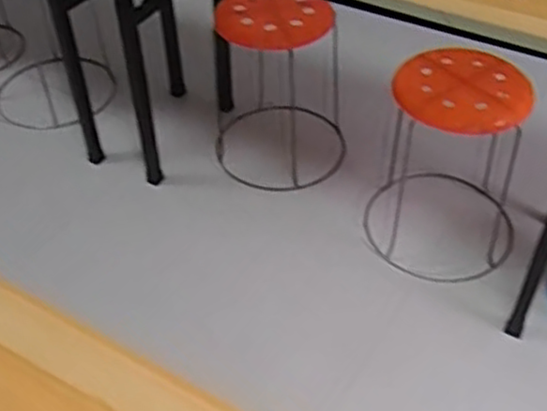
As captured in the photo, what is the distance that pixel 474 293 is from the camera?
1712 mm

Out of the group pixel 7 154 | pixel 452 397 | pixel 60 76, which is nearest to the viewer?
pixel 452 397

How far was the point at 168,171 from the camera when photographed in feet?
6.802

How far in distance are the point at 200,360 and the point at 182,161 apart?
56.0cm

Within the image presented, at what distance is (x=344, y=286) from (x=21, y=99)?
50.41 inches

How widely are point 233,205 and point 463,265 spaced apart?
0.661 m

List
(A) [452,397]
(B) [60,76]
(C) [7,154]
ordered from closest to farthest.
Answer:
(A) [452,397]
(B) [60,76]
(C) [7,154]

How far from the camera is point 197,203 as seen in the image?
81.38 inches

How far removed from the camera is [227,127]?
215.3 centimetres

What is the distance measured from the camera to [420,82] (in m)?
1.569

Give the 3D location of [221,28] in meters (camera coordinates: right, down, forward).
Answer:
(-0.138, -0.473, 1.891)

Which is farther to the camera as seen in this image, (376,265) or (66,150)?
(66,150)

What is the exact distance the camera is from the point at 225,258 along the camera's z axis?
2014 millimetres

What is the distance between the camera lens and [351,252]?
1876 millimetres

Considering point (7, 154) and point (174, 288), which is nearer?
point (174, 288)

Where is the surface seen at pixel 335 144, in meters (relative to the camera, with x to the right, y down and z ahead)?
(0.184, -0.180, 2.116)

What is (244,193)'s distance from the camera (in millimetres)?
2040

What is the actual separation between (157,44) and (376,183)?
899 millimetres

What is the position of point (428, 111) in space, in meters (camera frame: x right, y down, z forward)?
(0.322, -0.196, 1.473)

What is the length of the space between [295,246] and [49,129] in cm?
92.4

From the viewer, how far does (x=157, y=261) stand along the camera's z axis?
6.751 feet

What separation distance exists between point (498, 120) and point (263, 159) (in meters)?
0.778

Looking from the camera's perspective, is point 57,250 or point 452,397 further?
point 57,250
